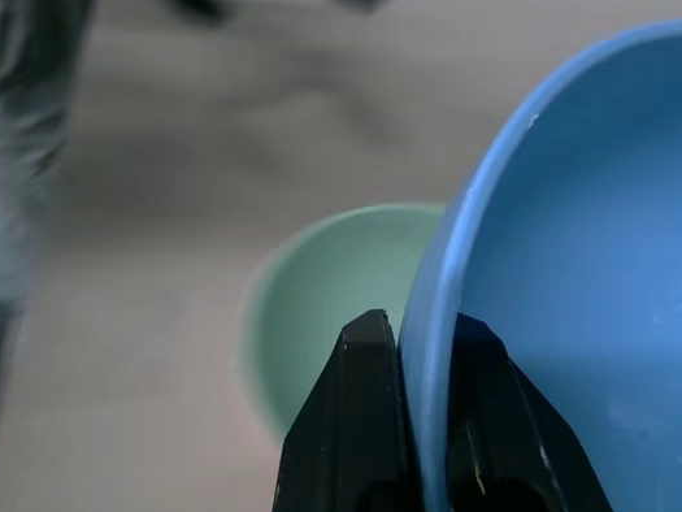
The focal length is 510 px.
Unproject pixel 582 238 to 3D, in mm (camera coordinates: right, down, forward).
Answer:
(59, -4, 124)

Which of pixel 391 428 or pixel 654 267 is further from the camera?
pixel 654 267

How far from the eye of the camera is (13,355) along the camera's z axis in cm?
23.4

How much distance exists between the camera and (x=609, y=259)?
0.419 ft

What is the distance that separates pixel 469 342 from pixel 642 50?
5.2 cm

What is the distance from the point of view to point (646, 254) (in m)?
0.131

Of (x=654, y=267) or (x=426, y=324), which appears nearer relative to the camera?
(x=426, y=324)

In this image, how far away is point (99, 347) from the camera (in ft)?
0.789

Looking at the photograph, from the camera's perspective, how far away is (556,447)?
61 mm

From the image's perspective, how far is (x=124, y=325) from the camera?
24.8 centimetres

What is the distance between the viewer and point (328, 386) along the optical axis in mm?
71

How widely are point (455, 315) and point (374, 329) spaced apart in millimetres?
15

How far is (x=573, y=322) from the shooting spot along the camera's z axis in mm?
126

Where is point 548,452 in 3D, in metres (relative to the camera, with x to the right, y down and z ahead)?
(0.025, 0.024, 0.060)

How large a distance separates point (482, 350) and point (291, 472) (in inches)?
1.21

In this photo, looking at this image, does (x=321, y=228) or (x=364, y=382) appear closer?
(x=364, y=382)

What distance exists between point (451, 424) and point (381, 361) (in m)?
0.012

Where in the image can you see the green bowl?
[322, 302]
